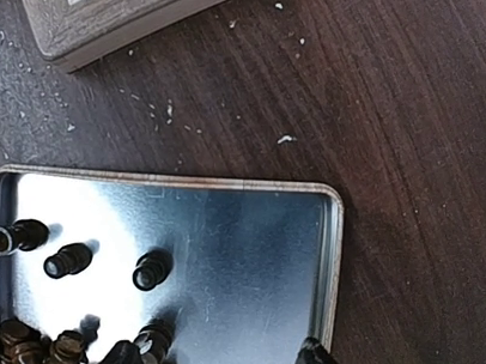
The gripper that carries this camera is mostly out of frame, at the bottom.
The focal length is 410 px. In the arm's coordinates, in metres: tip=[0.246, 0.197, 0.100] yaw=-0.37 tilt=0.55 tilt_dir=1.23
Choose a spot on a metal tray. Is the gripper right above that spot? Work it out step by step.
Metal tray: pixel (255, 246)
Where the gripper would land: (219, 283)
Error right in the image ≈ 0.017 m
Error up in the image ≈ 0.017 m
Image right, in the arm's axes = (cos(yaw), sin(yaw)) = (cos(-0.37), sin(-0.37)) = (0.932, -0.362)
Image up, in the arm's axes = (-sin(yaw), cos(yaw)) = (0.362, 0.932)
Move = error right * image right + error up * image up = 0.017 * (0.932, -0.362) + 0.017 * (0.362, 0.932) = (0.022, 0.010) m
New position = tip + move = (0.246, 0.197) + (0.022, 0.010) = (0.268, 0.207) m
Length of the move = sqrt(0.022^2 + 0.010^2) = 0.024 m
Lined up (within 0.02 m)? 0.024 >= 0.02, so no
